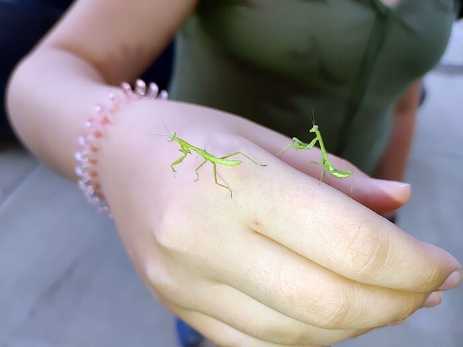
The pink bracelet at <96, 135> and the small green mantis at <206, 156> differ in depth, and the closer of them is the small green mantis.
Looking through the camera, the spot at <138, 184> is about 23.7cm away.
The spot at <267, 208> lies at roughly 20.8cm from the camera.
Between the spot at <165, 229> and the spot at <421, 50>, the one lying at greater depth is the spot at <421, 50>.
